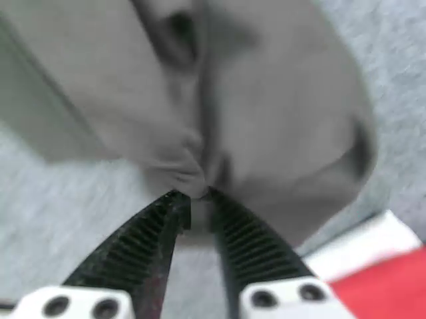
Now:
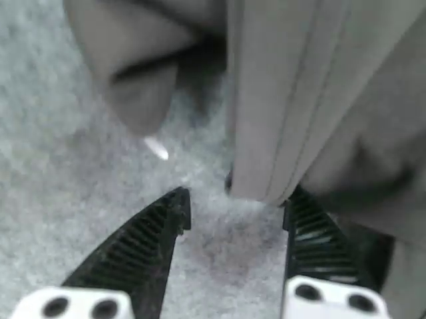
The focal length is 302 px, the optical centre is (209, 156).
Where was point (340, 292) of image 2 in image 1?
on the gripper
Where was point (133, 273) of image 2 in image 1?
on the gripper
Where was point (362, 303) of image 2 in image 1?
on the gripper
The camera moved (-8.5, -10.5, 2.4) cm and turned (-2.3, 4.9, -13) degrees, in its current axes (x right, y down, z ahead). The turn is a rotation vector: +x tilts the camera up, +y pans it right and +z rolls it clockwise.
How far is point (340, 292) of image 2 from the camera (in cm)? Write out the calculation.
Same point in image 1: it moves with the camera, so can't triangulate
Depth by eye ≈ 7.4 cm
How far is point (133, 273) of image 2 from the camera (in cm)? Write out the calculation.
Same point in image 1: it moves with the camera, so can't triangulate
Depth by eye ≈ 8.7 cm
